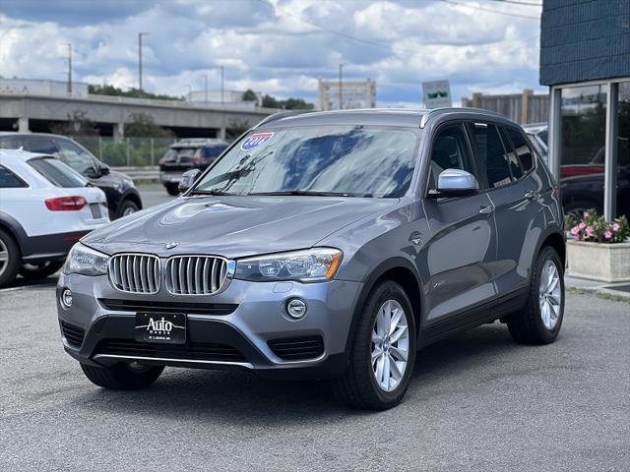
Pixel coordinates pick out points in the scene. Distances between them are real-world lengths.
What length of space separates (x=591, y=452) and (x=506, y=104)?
19.1 m

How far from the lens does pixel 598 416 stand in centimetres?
618

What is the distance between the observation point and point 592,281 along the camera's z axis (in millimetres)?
12602

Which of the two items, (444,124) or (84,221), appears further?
(84,221)

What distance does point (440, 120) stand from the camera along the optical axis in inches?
291

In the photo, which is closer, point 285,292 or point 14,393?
point 285,292

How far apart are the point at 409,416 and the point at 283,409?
0.76 m

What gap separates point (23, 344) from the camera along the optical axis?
866 centimetres

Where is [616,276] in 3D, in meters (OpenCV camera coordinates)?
(3.51, 0.47, 12.52)

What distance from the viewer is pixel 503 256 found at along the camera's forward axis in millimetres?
7824

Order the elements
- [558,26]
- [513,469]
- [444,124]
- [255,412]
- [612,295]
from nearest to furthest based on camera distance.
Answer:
[513,469] → [255,412] → [444,124] → [612,295] → [558,26]

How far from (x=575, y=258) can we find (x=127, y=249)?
8069 mm

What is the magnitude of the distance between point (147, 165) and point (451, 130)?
53817 millimetres

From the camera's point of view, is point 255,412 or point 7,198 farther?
point 7,198

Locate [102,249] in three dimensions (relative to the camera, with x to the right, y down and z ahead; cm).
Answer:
(-122, 8, 620)

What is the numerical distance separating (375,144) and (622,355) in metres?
2.63

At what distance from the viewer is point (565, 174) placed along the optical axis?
15.4 m

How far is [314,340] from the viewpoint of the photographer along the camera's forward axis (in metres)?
5.75

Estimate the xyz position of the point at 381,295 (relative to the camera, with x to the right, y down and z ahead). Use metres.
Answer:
(0.38, 0.34, 6.11)

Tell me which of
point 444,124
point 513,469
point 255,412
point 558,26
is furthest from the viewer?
point 558,26

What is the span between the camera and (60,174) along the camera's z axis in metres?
13.1

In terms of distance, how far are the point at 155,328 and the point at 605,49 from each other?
1015 centimetres

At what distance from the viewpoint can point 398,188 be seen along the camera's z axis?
6789 millimetres
